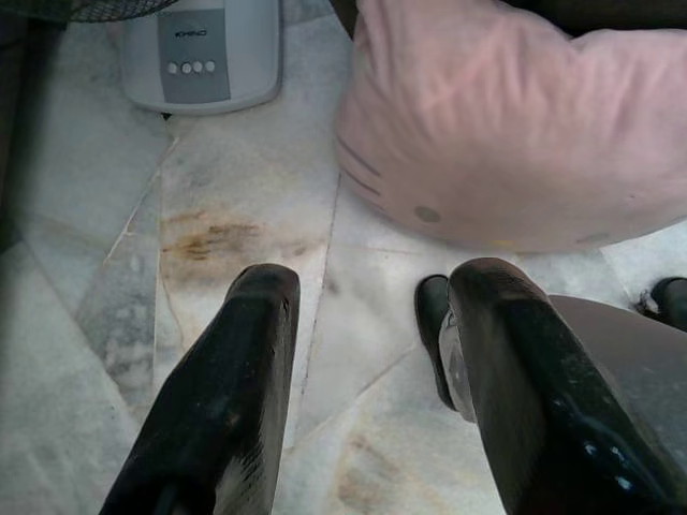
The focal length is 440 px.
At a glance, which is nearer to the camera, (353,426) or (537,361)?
(537,361)

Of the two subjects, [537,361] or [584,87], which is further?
[584,87]

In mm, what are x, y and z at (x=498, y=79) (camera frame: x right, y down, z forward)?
(120, -137, 343)

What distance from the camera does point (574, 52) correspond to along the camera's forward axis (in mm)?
330

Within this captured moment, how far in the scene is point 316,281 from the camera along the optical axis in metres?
0.64

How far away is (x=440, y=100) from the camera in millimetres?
359

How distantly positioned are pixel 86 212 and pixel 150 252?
0.403ft

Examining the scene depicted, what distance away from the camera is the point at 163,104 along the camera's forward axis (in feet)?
2.08

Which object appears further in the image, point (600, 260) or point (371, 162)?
point (600, 260)

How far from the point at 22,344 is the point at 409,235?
61.6 cm

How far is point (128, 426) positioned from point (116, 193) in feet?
1.16

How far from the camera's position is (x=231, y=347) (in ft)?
0.21

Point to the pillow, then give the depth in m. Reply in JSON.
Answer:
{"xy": [515, 129], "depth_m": 0.358}

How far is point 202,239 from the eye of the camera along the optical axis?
0.65 meters

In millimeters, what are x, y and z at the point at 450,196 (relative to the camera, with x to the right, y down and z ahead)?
(107, -59, 453)

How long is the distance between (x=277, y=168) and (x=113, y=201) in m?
0.26

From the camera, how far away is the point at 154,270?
2.146 feet

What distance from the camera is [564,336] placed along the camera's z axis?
0.07 metres
